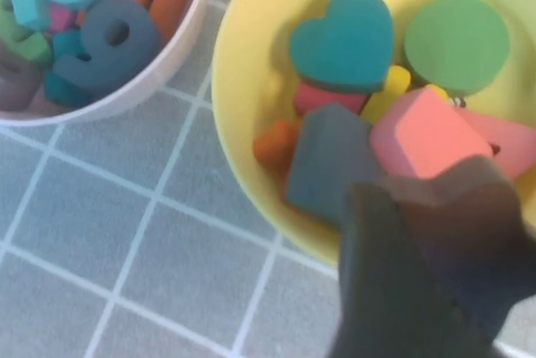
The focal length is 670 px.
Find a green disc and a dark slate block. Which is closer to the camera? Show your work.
Green disc: at (456, 43), depth ≈ 22.7 cm
Dark slate block: at (323, 160), depth ≈ 20.2 cm
Comparison: 20.2 < 22.7
Closer to the camera: dark slate block
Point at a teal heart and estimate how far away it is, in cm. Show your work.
Position in the image: (346, 38)
Endpoints: (290, 40), (392, 40)
Apparent span = 392 - 290 = 102 px
Real span ≈ 3.3 cm
Distance = focal length × real span / apparent span = 670 × 3.3 / 102 = 21.7 cm
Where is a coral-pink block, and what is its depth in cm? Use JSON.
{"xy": [423, 139], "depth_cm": 20.1}
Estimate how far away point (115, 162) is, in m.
0.26
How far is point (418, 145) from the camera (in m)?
0.20
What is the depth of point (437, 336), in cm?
6.9
